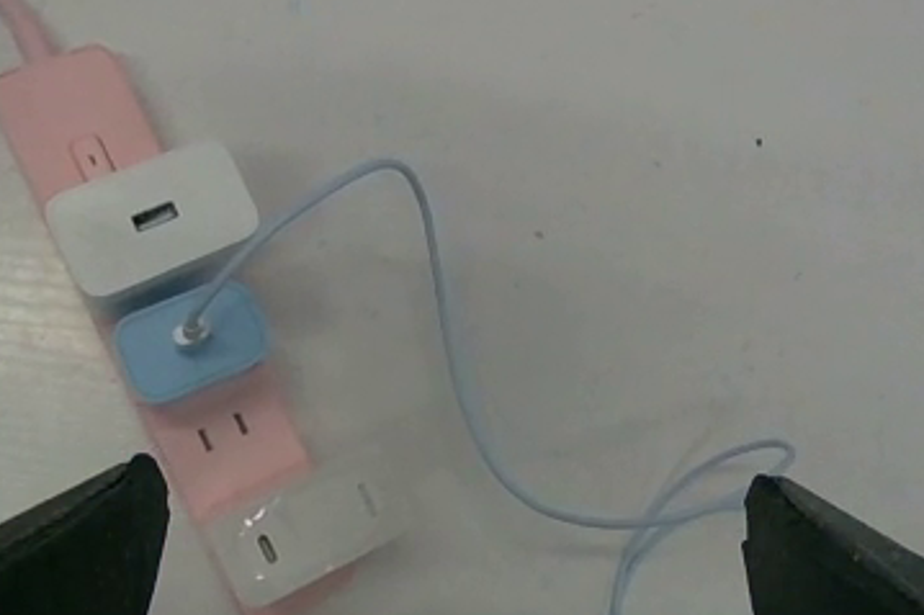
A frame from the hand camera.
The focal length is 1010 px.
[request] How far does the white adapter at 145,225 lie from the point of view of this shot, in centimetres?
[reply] 28.5
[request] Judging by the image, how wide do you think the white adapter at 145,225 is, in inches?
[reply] 1.3
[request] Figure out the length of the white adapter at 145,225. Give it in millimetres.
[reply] 53
